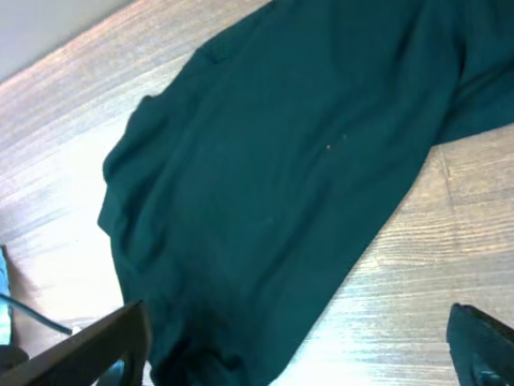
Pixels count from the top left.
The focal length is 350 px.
What's the along-axis gap between the gripper tips and the black fabric seen at column 265, row 160?
Approx. 280 millimeters
Looking at the image, how far left or right of the fingertips is the black fabric seen at column 265, row 160?
Left by 46 millimeters
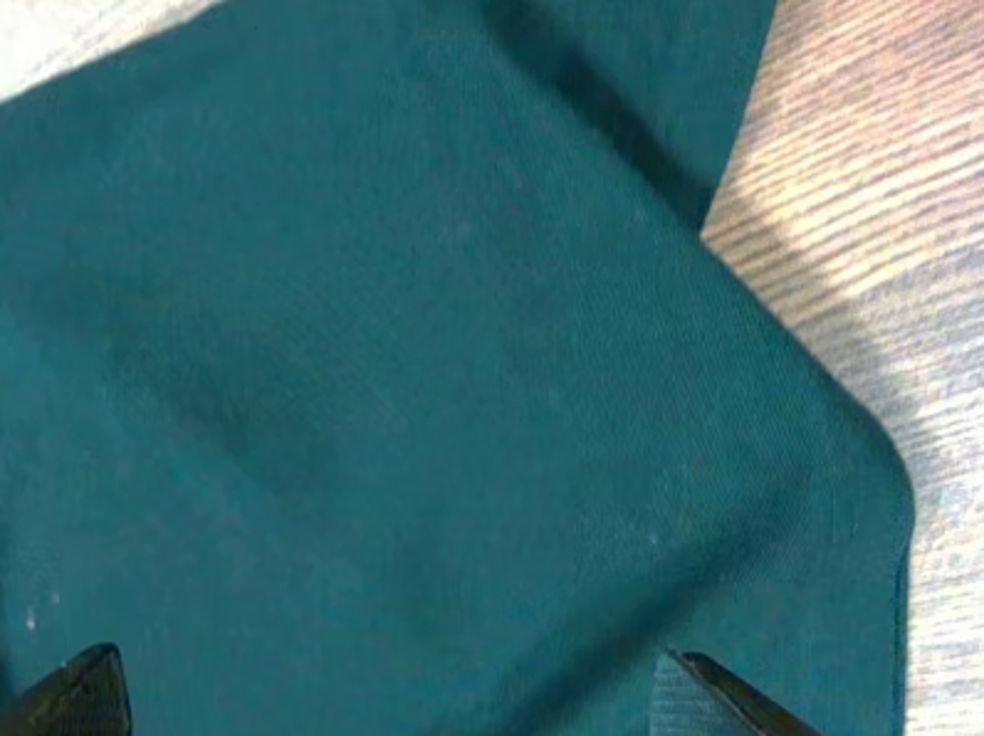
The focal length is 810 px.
What's the along-axis gap between the gripper tips and the T-shirt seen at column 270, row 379?
Approx. 156 millimeters
Looking at the image, how far left or right of the fingertips is the T-shirt?
Left by 43 millimeters
